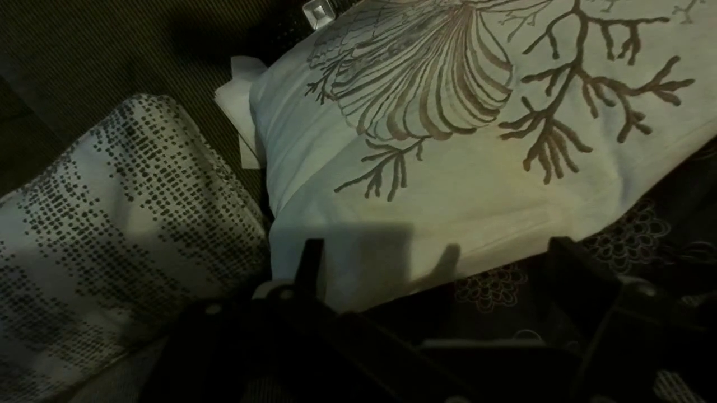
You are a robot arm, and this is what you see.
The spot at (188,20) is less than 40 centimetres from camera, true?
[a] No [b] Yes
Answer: a
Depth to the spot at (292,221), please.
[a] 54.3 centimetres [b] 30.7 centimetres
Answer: b
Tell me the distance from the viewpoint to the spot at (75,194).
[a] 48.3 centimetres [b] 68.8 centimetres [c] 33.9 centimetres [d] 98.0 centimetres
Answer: a
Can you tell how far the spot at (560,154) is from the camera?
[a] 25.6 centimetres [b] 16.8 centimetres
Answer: a
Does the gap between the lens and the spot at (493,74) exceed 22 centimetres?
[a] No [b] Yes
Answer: b
